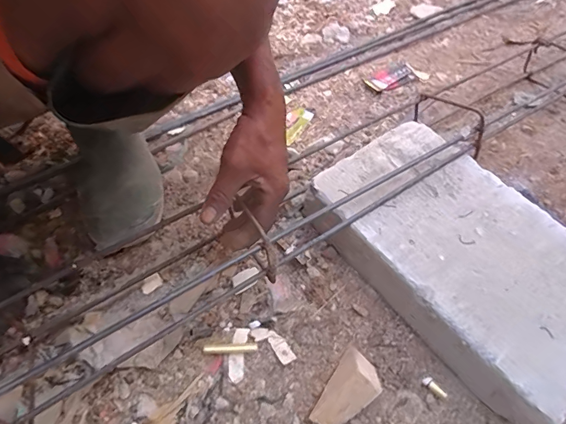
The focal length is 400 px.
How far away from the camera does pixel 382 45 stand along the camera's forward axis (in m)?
0.792

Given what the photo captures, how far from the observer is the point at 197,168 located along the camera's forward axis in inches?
22.87

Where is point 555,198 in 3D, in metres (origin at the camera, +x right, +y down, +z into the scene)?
(0.367, -0.019, 0.546)

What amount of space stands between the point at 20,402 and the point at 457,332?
1.393 ft

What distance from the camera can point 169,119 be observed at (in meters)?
0.642

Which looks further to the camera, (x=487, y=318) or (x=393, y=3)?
(x=393, y=3)

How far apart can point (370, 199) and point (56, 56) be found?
0.342 m

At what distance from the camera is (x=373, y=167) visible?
0.493 meters

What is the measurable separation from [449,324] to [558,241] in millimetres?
165

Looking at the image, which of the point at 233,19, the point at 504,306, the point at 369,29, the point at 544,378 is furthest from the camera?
the point at 369,29

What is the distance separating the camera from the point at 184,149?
603 mm

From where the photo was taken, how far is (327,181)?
474 mm

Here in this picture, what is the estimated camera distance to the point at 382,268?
17.38 inches

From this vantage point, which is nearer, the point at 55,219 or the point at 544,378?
the point at 544,378

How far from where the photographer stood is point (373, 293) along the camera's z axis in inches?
18.48

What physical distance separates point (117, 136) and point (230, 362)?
309 mm

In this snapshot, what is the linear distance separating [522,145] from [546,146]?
0.108ft

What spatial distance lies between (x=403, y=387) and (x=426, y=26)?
738mm

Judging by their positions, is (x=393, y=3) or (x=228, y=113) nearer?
(x=228, y=113)

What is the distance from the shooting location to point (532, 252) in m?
0.436

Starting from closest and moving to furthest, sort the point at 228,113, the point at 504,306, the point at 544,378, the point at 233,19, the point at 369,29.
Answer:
1. the point at 233,19
2. the point at 544,378
3. the point at 504,306
4. the point at 228,113
5. the point at 369,29

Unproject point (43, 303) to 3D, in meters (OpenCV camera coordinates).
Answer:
(-0.276, 0.104, 0.451)

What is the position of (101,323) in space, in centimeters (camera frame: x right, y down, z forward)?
(-19.3, 11.7, 41.8)
